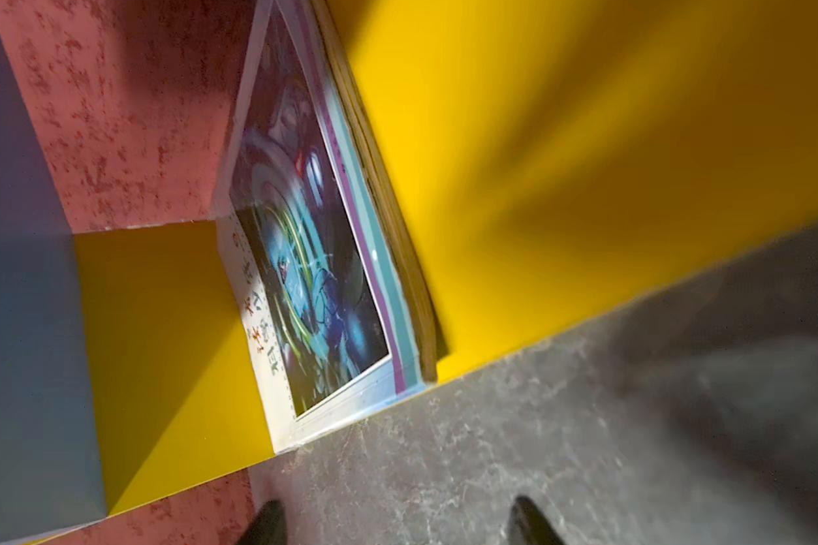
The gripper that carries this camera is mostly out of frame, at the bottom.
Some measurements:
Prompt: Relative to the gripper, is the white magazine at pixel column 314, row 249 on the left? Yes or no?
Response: yes

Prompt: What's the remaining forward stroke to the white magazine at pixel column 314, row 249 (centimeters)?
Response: Estimated 13 centimeters.

